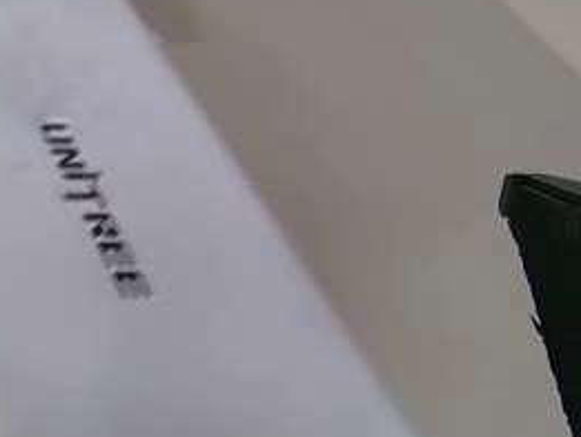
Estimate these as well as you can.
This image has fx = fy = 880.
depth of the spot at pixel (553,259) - 99 mm
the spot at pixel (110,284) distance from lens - 196 mm
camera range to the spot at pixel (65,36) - 246 mm
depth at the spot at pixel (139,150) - 227 mm
